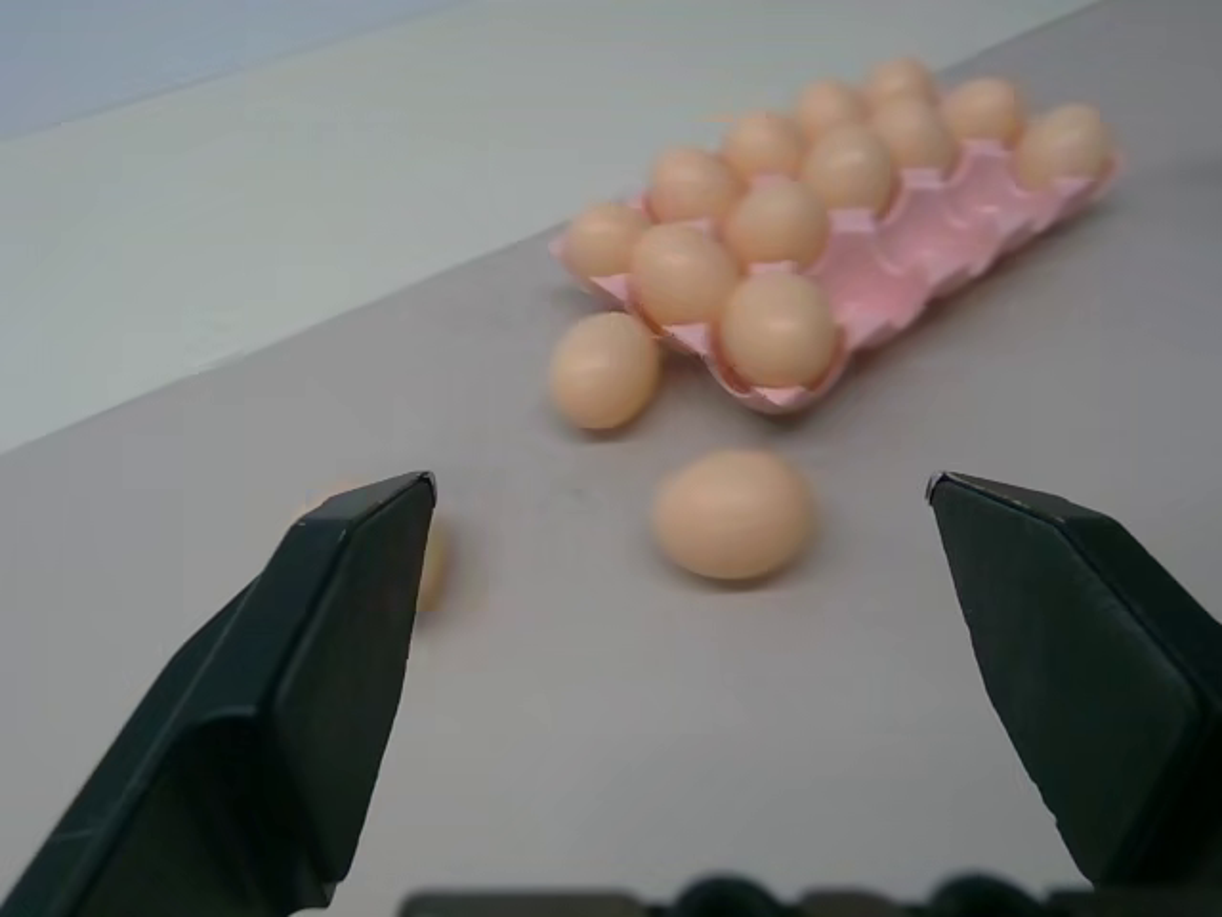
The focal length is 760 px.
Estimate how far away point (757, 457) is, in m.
0.211
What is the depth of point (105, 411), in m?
0.304
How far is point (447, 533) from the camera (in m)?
0.241
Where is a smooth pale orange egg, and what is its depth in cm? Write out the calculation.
Pixel: (680, 272)
Edges: (654, 319), (704, 233)
Size in pixels = √((704 − 654)² + (319 − 233)²) = 99 px
Actual size ≈ 3.7 cm
Depth = focal length × actual size ÷ size in pixels = 760 × 3.7 ÷ 99 = 28.4 cm
